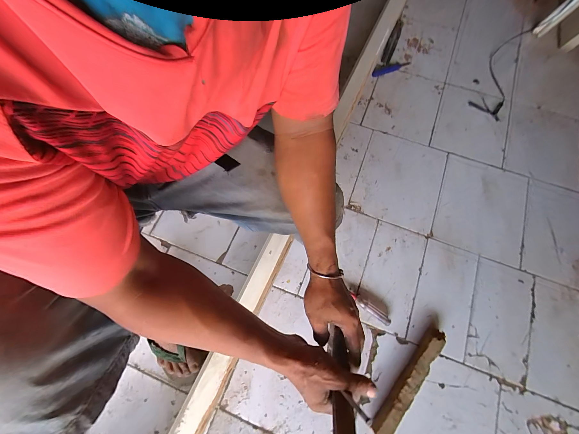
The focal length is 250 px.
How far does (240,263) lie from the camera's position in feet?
2.359

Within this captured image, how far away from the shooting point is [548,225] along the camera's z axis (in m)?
0.740

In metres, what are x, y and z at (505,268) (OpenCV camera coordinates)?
(0.618, 0.147, 0.716)

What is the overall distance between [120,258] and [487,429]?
865mm

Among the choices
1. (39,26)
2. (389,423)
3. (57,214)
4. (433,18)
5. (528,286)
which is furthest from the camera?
(433,18)

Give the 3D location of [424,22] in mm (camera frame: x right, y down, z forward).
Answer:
(570, -823, 1055)

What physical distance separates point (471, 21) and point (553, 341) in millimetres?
1206

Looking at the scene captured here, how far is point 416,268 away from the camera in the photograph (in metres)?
0.720

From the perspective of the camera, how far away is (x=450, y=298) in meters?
0.689

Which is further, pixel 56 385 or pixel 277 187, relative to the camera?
pixel 277 187

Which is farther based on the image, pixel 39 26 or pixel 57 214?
pixel 57 214

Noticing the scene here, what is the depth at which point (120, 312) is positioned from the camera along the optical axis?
0.271m

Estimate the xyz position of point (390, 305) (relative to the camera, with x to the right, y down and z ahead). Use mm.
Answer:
(272, 239, 676)

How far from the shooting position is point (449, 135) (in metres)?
0.862

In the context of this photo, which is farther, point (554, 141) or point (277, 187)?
point (554, 141)

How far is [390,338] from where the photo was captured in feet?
2.163

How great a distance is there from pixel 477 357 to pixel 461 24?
1.243m

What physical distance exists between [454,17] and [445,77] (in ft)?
1.138

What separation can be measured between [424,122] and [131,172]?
0.942 metres

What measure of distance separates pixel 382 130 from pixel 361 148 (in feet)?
0.374

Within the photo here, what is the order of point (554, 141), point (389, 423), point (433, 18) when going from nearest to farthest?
point (389, 423)
point (554, 141)
point (433, 18)

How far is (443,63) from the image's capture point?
0.970 m

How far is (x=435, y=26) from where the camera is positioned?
1.040 m
